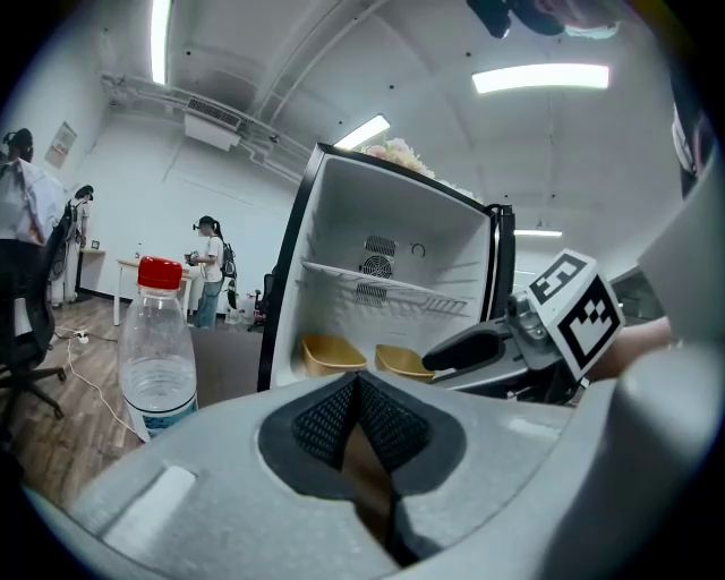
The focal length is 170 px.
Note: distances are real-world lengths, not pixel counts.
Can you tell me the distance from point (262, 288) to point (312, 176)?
3.014 meters

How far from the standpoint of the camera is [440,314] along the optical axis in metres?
0.429

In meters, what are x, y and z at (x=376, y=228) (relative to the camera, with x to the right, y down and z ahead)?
(0.054, -0.170, 0.478)

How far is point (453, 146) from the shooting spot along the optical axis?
221.4 cm

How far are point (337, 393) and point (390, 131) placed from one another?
3507 millimetres

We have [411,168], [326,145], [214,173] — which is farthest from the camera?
[214,173]

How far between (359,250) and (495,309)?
36.5 centimetres

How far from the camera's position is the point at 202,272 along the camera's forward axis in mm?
2074

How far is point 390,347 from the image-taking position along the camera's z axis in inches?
18.00

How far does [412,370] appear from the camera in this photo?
0.382 metres

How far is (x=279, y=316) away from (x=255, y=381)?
0.645ft

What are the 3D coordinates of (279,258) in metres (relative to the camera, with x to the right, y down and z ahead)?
(-0.120, -0.043, 0.246)

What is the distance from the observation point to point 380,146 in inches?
11.23

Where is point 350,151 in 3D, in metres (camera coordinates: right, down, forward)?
(-0.014, -0.251, 0.267)

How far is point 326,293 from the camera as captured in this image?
1.522 ft

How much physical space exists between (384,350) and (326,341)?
159 mm

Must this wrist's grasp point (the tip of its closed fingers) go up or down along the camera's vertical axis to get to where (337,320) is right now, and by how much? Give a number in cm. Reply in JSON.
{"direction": "down", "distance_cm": 3.9}

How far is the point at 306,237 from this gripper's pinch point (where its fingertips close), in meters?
0.233

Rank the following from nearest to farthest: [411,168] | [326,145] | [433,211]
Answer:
1. [326,145]
2. [411,168]
3. [433,211]

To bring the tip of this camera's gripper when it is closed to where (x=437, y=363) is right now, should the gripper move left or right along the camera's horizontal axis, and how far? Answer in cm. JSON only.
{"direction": "right", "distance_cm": 9.2}

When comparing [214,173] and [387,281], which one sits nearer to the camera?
[387,281]

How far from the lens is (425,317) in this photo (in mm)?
496

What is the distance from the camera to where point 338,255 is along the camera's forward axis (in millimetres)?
473

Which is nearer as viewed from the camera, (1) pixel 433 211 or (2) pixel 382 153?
(2) pixel 382 153

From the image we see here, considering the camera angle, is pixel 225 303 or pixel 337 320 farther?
pixel 225 303

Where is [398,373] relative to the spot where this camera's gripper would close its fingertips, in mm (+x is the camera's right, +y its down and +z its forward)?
(67, 108, 184)

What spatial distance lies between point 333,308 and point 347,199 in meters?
0.283
